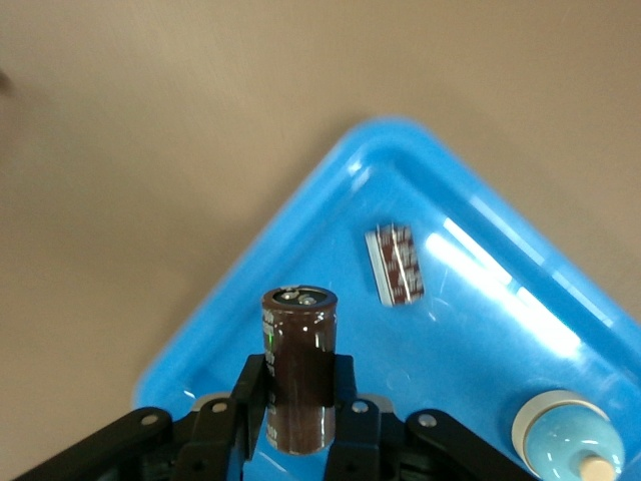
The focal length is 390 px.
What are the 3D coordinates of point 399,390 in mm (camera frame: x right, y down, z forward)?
(53, 103, 274)

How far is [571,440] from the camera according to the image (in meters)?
0.243

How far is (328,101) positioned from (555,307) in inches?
8.03

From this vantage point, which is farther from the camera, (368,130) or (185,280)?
(185,280)

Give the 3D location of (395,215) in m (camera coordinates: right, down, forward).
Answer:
(0.047, -0.019, 0.257)

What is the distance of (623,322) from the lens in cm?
23.3

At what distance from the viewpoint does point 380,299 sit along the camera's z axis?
244 millimetres

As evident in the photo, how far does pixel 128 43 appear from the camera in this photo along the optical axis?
0.248m

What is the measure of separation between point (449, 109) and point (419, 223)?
0.251ft

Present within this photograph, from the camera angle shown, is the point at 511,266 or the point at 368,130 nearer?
the point at 368,130

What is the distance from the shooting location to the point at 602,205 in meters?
0.258

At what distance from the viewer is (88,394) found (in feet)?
0.916

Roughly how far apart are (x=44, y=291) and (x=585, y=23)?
401 millimetres

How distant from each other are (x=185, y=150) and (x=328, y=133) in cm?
9.5

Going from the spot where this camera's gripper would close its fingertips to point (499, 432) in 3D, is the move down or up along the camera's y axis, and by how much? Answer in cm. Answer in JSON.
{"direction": "down", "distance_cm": 7.3}

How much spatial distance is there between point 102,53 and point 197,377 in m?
0.225

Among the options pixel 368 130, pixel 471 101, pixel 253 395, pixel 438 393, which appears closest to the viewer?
pixel 253 395

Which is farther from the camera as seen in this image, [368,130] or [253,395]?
[368,130]

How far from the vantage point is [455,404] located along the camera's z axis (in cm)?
27.4

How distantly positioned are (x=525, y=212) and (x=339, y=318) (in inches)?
5.67

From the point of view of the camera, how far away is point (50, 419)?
28.2 cm

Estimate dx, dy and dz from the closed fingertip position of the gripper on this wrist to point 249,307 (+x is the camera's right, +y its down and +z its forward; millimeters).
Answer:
(-38, -21, 92)

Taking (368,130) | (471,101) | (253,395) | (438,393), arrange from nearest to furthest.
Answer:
(253,395) < (368,130) < (471,101) < (438,393)

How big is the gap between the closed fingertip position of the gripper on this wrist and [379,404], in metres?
0.035

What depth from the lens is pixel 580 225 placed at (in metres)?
0.260

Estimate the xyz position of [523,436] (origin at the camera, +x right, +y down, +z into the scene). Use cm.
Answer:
(13.7, 13.1, 26.3)

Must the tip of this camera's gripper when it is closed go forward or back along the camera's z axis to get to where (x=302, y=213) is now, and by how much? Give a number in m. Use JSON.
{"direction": "forward", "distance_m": 0.064}
